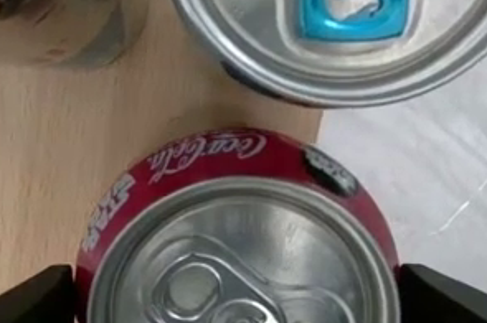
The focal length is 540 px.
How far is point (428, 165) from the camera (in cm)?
25.2
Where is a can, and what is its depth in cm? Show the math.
Pixel: (238, 261)
Edge pixels: (83, 301), (395, 292)
Size in pixels = √((395 - 83)² + (301 - 292)²) = 312 px
Real size ≈ 5.5 cm
Depth = focal length · real size / size in pixels = 540 · 5.5 / 312 = 9.5 cm
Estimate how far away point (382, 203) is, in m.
0.255
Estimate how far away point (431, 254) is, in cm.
26.1
